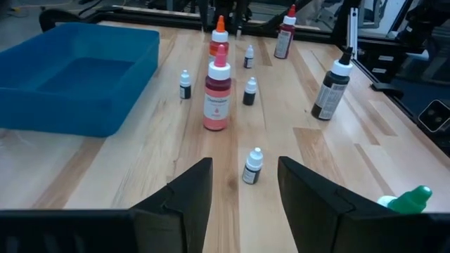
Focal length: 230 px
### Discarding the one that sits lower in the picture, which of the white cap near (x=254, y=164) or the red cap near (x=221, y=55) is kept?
the red cap

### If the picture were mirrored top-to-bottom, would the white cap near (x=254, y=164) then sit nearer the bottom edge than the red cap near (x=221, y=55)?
no

